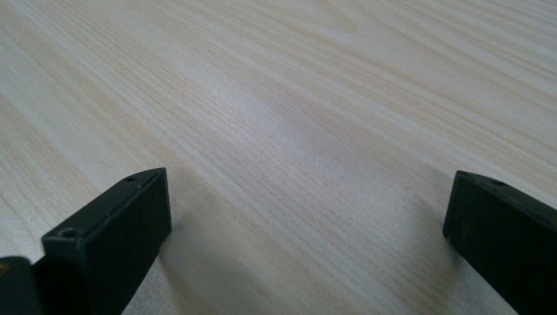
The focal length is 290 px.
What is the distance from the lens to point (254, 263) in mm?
91

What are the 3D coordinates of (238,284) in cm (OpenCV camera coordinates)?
(-1.2, 4.0, 8.9)

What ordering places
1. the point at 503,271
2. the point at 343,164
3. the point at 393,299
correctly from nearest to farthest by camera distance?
the point at 503,271, the point at 393,299, the point at 343,164

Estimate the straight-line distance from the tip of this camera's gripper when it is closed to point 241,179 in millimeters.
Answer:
24

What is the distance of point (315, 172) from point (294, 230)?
0.023m

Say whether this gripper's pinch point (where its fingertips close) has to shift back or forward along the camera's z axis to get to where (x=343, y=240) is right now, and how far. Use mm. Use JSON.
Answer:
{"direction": "back", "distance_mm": 18}

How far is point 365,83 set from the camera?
126 mm

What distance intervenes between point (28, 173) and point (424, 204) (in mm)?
146

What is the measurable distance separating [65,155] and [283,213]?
0.087 meters

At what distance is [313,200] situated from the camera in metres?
0.101

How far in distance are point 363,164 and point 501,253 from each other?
5.0cm

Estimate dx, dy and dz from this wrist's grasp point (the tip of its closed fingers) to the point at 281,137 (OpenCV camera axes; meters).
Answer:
(-0.007, -0.015, 0.001)

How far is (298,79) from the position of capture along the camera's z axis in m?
0.127

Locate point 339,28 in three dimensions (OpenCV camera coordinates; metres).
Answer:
(0.031, -0.065, 0.142)

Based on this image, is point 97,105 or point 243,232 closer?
point 243,232

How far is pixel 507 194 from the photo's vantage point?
2.58 inches

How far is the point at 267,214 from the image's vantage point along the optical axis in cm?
9.9

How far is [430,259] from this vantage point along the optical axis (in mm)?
92

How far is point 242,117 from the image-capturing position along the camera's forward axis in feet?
0.385

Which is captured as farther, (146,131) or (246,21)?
(246,21)

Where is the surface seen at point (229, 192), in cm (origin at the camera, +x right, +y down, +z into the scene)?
(-1.7, 1.3, 10.2)

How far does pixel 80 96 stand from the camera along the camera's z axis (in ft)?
0.404

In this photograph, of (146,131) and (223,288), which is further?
(146,131)

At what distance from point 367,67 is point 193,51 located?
0.266ft

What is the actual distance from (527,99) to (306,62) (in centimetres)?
9.6

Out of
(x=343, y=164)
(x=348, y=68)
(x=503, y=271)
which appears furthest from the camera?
(x=348, y=68)

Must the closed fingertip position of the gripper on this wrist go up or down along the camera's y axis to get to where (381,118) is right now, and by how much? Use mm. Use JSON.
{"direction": "up", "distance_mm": 22}
